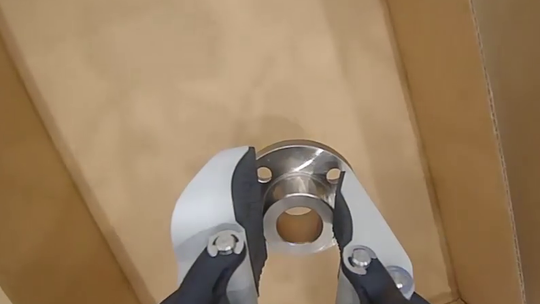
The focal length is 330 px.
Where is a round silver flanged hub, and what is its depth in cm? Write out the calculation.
Location: (299, 175)
Endpoints: (300, 140), (312, 253)
Size in pixels = √((312 - 300)² + (253 - 140)²) = 114 px
True size ≈ 4.7 cm
Depth = focal length · true size / size in pixels = 330 · 4.7 / 114 = 13.6 cm
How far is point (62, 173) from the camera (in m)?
0.170
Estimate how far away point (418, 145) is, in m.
0.196
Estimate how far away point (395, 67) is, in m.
0.183
